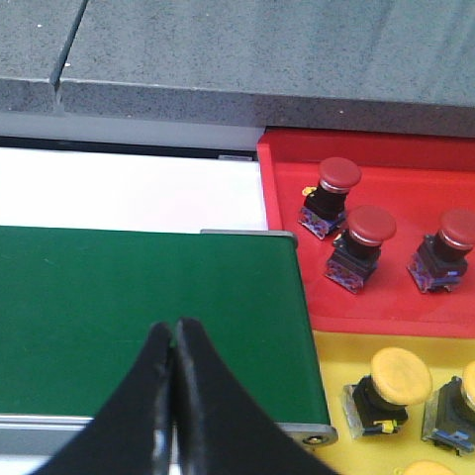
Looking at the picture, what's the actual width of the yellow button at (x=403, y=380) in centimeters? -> 3.6
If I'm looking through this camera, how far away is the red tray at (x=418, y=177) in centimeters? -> 54.4
